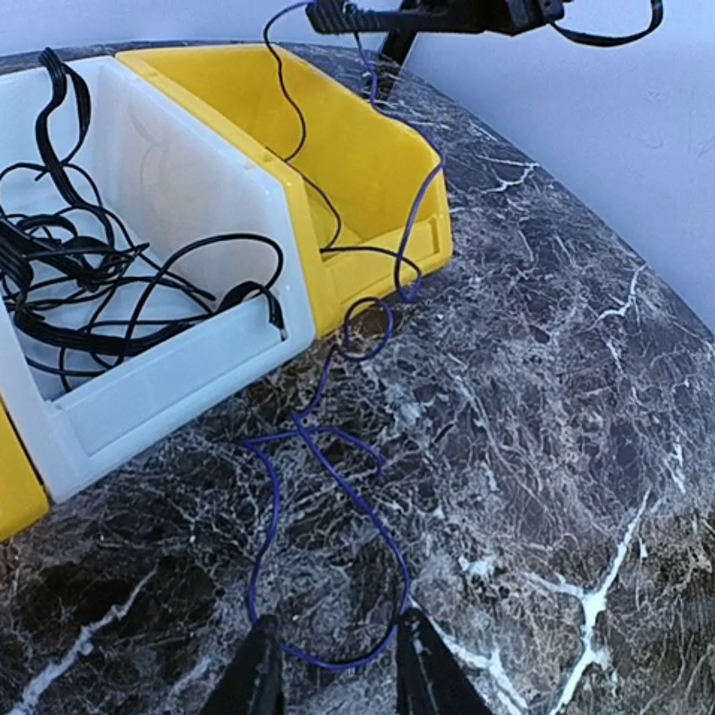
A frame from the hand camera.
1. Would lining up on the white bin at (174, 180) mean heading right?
No
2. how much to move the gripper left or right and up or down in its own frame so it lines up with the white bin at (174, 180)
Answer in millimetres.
You'd move 73 mm left and 74 mm up.
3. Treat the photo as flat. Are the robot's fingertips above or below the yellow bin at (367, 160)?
In the photo, the robot's fingertips are below the yellow bin at (367, 160).
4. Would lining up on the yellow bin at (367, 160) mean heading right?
Yes
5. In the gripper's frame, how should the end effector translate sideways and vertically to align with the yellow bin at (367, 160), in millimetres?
It's 18 mm right and 78 mm up.
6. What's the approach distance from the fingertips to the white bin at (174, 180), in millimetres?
Around 163 mm forward.
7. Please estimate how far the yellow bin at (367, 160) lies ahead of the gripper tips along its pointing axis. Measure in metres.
It's 0.246 m.
